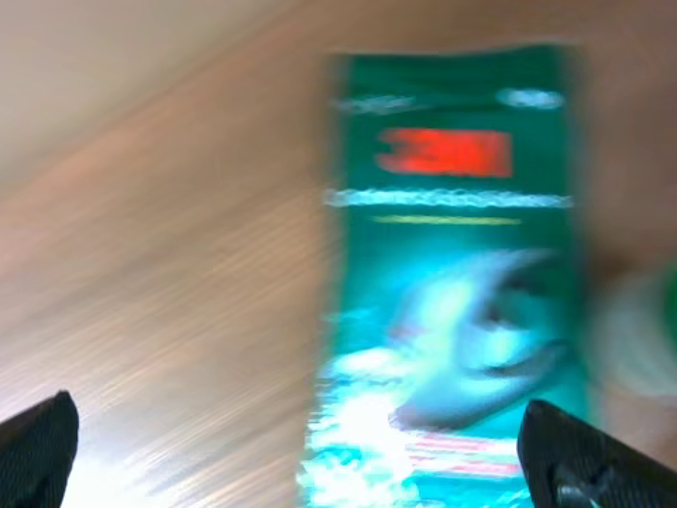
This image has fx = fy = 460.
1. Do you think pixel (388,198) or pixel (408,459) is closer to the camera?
pixel (408,459)
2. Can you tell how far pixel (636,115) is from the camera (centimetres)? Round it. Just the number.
29
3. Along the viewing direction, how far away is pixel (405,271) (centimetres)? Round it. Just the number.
26
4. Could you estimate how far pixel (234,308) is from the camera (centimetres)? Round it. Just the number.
28
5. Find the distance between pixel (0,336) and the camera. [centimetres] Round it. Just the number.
28
